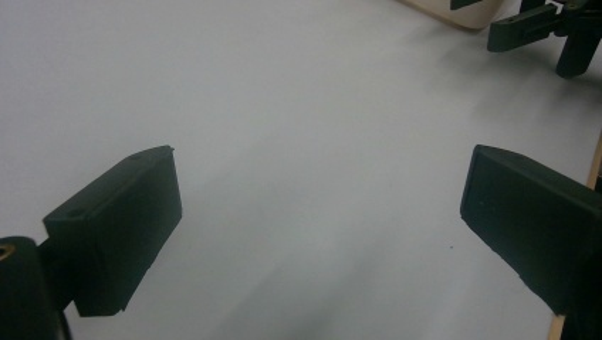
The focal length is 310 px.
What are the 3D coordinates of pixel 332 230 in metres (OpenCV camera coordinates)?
(0.016, 0.031, 0.158)

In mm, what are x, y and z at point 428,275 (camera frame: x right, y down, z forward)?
(62, 51, 149)

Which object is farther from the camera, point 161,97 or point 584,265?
point 161,97

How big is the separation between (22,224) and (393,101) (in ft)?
0.766

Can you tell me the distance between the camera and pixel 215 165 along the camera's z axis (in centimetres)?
17.3

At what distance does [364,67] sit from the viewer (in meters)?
0.262

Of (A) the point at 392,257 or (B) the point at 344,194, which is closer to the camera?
(A) the point at 392,257

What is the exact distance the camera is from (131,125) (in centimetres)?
18.3

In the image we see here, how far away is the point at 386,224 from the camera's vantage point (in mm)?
164

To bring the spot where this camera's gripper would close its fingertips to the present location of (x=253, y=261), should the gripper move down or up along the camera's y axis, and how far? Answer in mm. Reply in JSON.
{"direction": "down", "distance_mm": 46}

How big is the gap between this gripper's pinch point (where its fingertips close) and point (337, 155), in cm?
8.6

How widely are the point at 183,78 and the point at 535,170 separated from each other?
211 millimetres

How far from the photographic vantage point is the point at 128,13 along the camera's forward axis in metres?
0.262

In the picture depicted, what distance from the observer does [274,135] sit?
19.5cm

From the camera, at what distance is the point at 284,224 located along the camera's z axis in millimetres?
155

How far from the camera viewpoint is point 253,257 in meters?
0.142

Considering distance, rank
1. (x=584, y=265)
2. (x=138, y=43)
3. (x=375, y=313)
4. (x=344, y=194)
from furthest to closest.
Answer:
(x=138, y=43)
(x=344, y=194)
(x=375, y=313)
(x=584, y=265)

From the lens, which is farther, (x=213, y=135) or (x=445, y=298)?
(x=213, y=135)

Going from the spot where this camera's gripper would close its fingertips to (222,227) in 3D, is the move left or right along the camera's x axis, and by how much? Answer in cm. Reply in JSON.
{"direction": "left", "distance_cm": 4.3}

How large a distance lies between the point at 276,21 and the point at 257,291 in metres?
0.250

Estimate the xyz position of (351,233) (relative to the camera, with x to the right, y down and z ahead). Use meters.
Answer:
(0.026, 0.032, 0.158)

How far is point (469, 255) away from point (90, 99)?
0.784 feet

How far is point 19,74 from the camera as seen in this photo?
196 millimetres

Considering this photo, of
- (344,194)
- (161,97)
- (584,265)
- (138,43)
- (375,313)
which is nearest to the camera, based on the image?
(584,265)

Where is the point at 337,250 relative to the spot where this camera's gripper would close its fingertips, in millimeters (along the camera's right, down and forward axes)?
(13, 44, 43)

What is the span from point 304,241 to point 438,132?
0.135 meters
